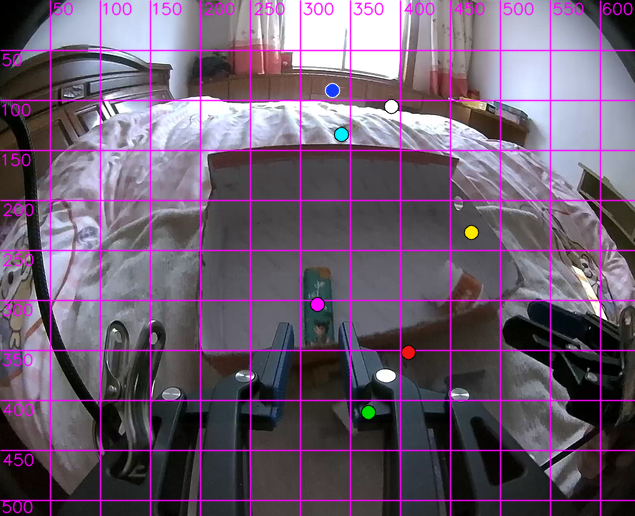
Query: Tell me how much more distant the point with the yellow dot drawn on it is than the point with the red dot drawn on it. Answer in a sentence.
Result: The range offset of the point with the yellow dot drawn on it beyond the point with the red dot drawn on it is 6.7 centimetres.
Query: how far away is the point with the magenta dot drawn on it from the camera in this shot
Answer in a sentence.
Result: The distance between the lens and the point with the magenta dot drawn on it is 19.0 centimetres.
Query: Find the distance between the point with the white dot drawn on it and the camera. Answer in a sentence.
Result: From where the picture was taken, the point with the white dot drawn on it is about 200.8 centimetres away.
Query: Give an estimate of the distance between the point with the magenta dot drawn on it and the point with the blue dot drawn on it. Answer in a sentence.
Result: The direct distance between the point with the magenta dot drawn on it and the point with the blue dot drawn on it works out to 233.8 centimetres.
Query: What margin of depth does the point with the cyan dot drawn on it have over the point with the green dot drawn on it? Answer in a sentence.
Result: In this image, the point with the cyan dot drawn on it is behind the point with the green dot drawn on it by roughly 37.9 centimetres.
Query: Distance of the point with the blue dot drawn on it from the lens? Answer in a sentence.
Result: In this image, the depth of the point with the blue dot drawn on it is roughly 189.3 centimetres.
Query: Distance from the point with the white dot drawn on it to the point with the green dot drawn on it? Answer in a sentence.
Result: From the point with the green dot drawn on it to the point with the white dot drawn on it it is 258.5 centimetres.
